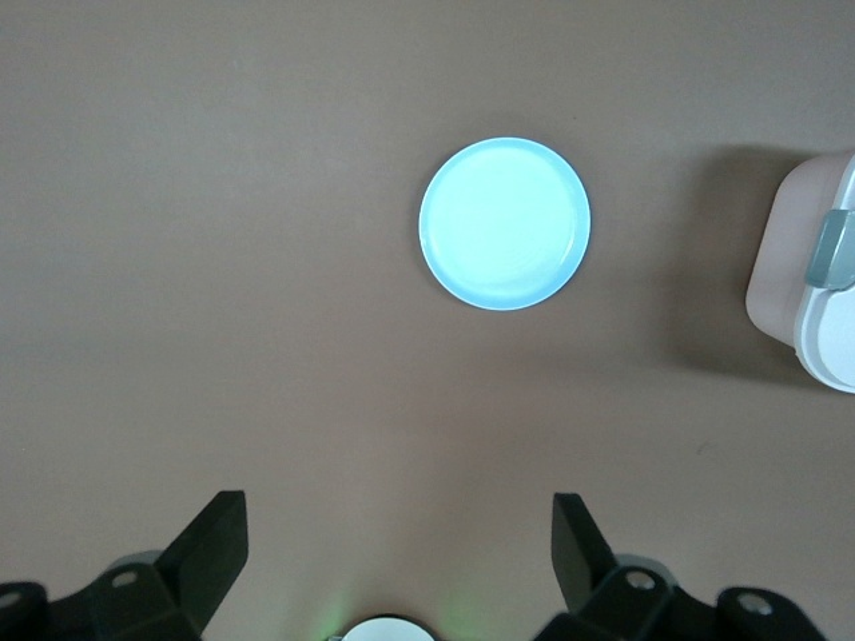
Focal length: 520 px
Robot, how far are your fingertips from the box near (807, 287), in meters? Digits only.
0.449
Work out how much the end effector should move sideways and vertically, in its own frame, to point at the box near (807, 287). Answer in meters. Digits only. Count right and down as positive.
[0.336, -0.071]
